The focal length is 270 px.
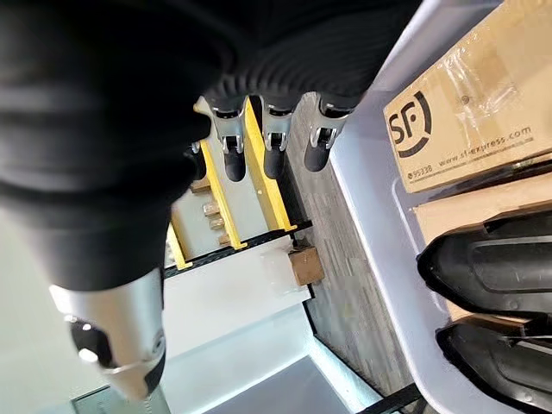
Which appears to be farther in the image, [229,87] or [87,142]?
[229,87]

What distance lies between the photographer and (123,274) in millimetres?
65

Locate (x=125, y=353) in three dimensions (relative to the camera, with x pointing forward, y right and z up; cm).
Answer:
(7.6, -3.8, -3.7)

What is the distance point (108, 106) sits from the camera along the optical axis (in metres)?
0.048

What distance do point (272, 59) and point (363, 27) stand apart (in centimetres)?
2.3

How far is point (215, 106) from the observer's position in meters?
0.120

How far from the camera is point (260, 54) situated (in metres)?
0.068

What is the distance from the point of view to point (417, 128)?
12.10 inches

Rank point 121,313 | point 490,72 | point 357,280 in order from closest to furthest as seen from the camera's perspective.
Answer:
point 121,313, point 490,72, point 357,280

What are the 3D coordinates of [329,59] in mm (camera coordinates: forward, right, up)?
(76, 19, 45)

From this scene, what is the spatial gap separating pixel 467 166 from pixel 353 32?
274mm

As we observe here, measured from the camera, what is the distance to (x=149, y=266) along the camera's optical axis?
7.0 centimetres

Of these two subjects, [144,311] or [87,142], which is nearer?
[87,142]

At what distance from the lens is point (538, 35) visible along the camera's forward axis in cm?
20.1

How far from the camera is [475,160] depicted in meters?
0.265

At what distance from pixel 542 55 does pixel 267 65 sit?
0.263 m

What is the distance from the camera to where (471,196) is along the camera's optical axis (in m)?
0.304

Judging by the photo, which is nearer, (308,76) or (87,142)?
(87,142)

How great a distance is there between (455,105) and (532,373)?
31.1cm

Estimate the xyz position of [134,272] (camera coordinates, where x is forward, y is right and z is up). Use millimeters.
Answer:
(67, -31, -13)

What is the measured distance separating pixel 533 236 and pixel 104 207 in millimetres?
358

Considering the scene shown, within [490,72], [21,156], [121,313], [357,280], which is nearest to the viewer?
[21,156]

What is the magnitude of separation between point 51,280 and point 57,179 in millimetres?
27
